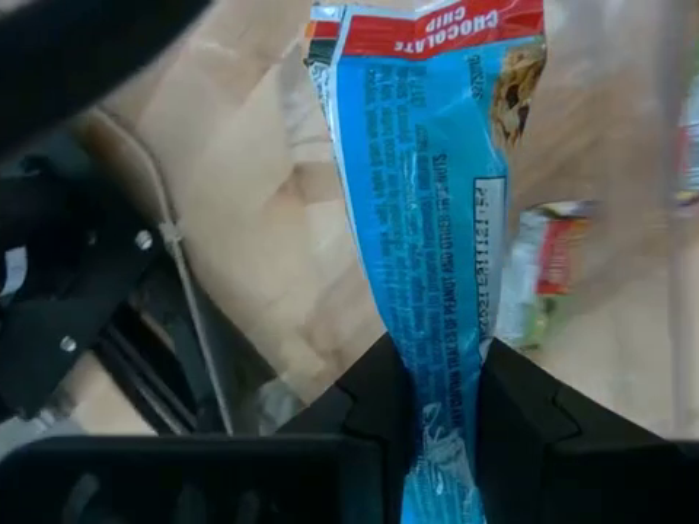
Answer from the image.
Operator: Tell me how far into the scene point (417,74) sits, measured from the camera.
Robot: Approximately 7.1 cm
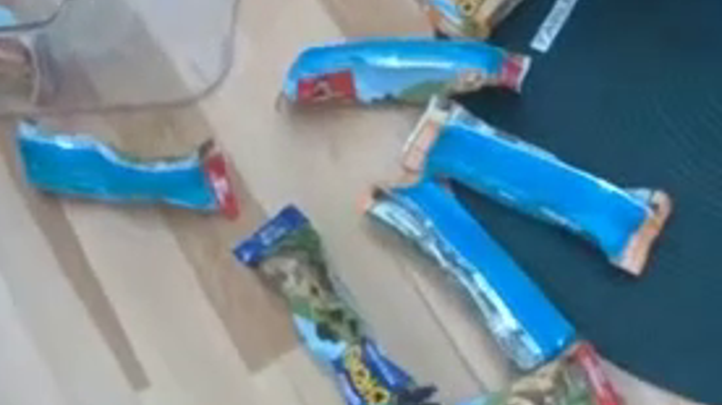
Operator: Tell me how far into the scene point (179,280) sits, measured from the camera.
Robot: Approximately 45.2 cm
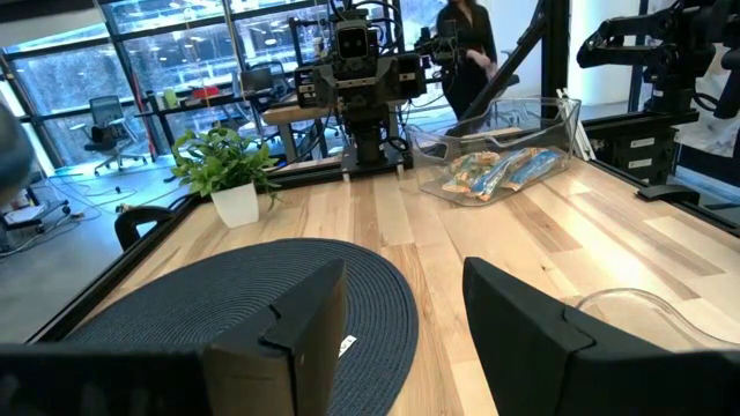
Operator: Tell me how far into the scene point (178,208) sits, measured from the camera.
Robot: Approximately 70.9 cm
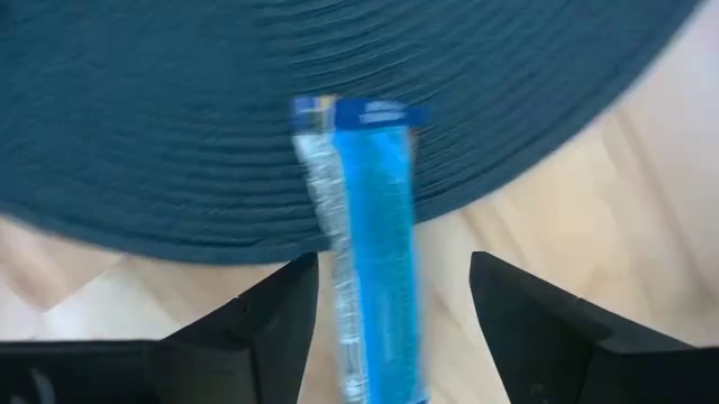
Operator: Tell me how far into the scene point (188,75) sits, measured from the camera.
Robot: Approximately 12.6 cm
